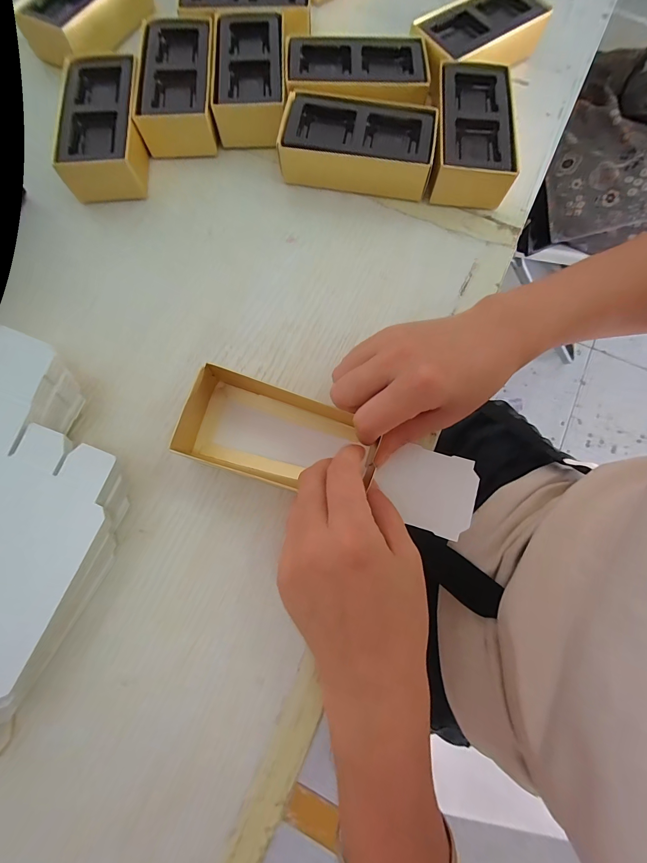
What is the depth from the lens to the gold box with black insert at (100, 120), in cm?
28.0
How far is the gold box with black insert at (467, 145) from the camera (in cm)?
27.6
